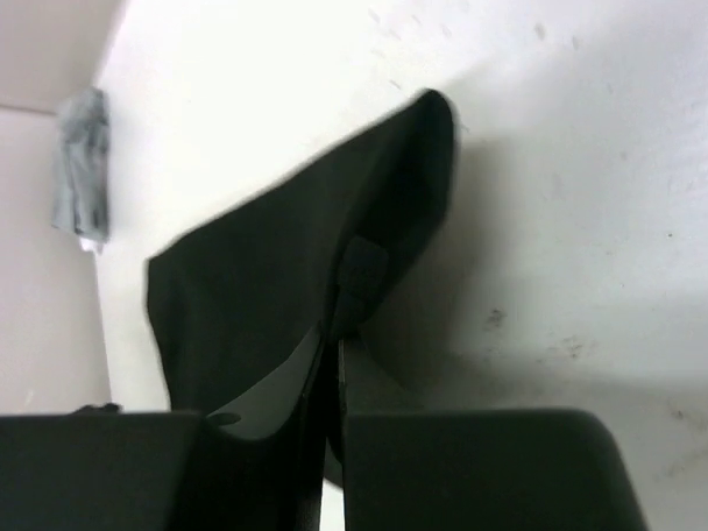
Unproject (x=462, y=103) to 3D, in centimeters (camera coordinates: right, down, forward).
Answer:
(4.5, -6.8, 19.1)

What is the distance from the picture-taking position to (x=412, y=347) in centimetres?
22.1

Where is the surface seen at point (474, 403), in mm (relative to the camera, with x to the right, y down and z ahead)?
(52, 59, 196)

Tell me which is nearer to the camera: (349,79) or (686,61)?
(686,61)

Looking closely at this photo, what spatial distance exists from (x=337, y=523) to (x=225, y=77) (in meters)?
0.353

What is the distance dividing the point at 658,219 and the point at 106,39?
0.728 m

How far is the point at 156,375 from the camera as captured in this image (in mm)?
531

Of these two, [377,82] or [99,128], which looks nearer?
[377,82]

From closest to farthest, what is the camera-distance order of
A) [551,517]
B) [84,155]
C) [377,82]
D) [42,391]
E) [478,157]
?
[551,517]
[478,157]
[377,82]
[84,155]
[42,391]

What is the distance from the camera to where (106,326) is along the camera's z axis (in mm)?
718

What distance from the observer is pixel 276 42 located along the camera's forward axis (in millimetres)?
295

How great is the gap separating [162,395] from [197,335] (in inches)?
9.66

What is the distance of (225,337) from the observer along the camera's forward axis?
11.85 inches

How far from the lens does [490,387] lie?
0.621 feet

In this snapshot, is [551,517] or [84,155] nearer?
[551,517]

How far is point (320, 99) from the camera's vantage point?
264 mm

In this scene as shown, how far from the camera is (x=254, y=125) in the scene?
1.057 feet

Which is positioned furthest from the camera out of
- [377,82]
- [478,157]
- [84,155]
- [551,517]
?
[84,155]

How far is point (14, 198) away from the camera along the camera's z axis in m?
0.748

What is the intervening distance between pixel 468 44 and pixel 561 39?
4.0cm

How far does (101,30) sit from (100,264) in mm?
341

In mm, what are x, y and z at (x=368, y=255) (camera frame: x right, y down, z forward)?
(4, -3, 142)

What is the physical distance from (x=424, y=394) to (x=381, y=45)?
170 mm
